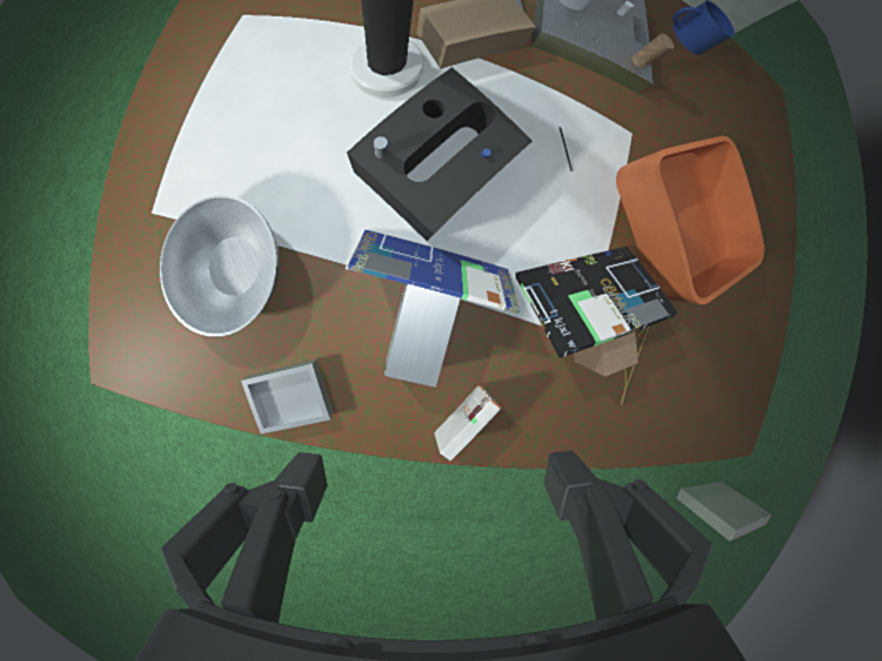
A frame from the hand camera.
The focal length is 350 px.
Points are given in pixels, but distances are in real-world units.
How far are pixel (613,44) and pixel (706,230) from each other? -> 322 millimetres
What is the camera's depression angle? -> 78 deg
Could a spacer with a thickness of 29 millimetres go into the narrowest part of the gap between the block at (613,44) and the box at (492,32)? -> No
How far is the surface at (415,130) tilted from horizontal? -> 0 deg
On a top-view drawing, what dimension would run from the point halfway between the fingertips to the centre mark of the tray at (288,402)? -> 157 millimetres
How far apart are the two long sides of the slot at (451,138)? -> 29 millimetres
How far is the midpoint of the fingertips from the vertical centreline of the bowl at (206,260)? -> 221 millimetres
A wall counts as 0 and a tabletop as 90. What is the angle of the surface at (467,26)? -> 90 deg
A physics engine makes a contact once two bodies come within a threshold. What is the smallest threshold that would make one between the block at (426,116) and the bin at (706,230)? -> 155 millimetres
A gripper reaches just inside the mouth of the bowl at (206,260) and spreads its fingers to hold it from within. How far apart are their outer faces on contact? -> 144 millimetres
